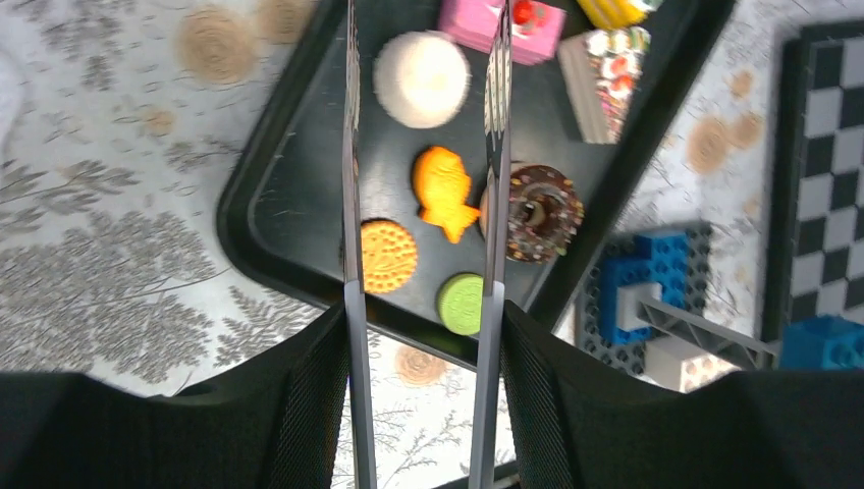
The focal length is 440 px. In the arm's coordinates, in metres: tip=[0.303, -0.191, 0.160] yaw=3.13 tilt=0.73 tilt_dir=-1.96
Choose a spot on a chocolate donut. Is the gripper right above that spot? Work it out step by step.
Chocolate donut: pixel (547, 211)
Where the gripper would land: (362, 237)
Offset right in the image ≈ 0.123 m
Offset up in the image ≈ 0.013 m
Image right, in the arm's axes = (cos(yaw), sin(yaw)) = (cos(3.13), sin(3.13)) = (-1.000, 0.012)
Image up, in the arm's axes = (-sin(yaw), cos(yaw)) = (-0.012, -1.000)
Move = offset right × image right + offset up × image up = 0.123 × (-1.000, 0.012) + 0.013 × (-0.012, -1.000) = (-0.123, -0.012) m
Target = tip + move = (0.303, -0.191) + (-0.123, -0.012) = (0.180, -0.203) m
Length of the move = √((-0.123)² + (-0.012)²) = 0.124 m
Lined up (within 0.02 m)? 0.124 ≥ 0.02, so no
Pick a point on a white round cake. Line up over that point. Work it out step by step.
White round cake: pixel (421, 78)
Where the gripper would land: (362, 237)
Offset right in the image ≈ 0.032 m
Offset up in the image ≈ 0.092 m
Image right, in the arm's axes = (cos(yaw), sin(yaw)) = (cos(3.13), sin(3.13)) = (-1.000, 0.012)
Image up, in the arm's axes = (-sin(yaw), cos(yaw)) = (-0.012, -1.000)
Move = offset right × image right + offset up × image up = 0.032 × (-1.000, 0.012) + 0.092 × (-0.012, -1.000) = (-0.033, -0.092) m
Target = tip + move = (0.303, -0.191) + (-0.033, -0.092) = (0.270, -0.283) m
Length of the move = √((-0.033)² + (-0.092)²) = 0.098 m
Lined up before moving (within 0.02 m)? 0.098 ≥ 0.02, so no
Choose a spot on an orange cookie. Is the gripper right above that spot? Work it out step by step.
Orange cookie: pixel (388, 245)
Where the gripper would land: (362, 237)
Offset right in the image ≈ 0.016 m
Offset up in the image ≈ -0.006 m
Image right, in the arm's axes = (cos(yaw), sin(yaw)) = (cos(3.13), sin(3.13)) = (-1.000, 0.012)
Image up, in the arm's axes = (-sin(yaw), cos(yaw)) = (-0.012, -1.000)
Move = offset right × image right + offset up × image up = 0.016 × (-1.000, 0.012) + (-0.006) × (-0.012, -1.000) = (-0.016, 0.006) m
Target = tip + move = (0.303, -0.191) + (-0.016, 0.006) = (0.287, -0.185) m
Length of the move = √((-0.016)² + 0.006²) = 0.017 m
Lined up (within 0.02 m)? 0.017 < 0.02, so yes
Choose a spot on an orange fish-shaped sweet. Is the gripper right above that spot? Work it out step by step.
Orange fish-shaped sweet: pixel (442, 182)
Where the gripper would land: (362, 237)
Offset right in the image ≈ 0.050 m
Offset up in the image ≈ 0.034 m
Image right, in the arm's axes = (cos(yaw), sin(yaw)) = (cos(3.13), sin(3.13)) = (-1.000, 0.012)
Image up, in the arm's axes = (-sin(yaw), cos(yaw)) = (-0.012, -1.000)
Move = offset right × image right + offset up × image up = 0.050 × (-1.000, 0.012) + 0.034 × (-0.012, -1.000) = (-0.050, -0.033) m
Target = tip + move = (0.303, -0.191) + (-0.050, -0.033) = (0.253, -0.224) m
Length of the move = √((-0.050)² + (-0.033)²) = 0.060 m
Lined up (within 0.02 m)? 0.060 ≥ 0.02, so no
